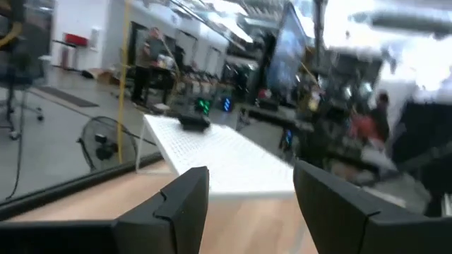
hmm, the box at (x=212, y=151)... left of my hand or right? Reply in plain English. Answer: Left, judging by the image.
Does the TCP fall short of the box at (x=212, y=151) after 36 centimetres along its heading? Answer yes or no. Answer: No.
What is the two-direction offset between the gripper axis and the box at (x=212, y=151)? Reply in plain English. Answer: Go 3.6 centimetres left and 10.8 centimetres down.
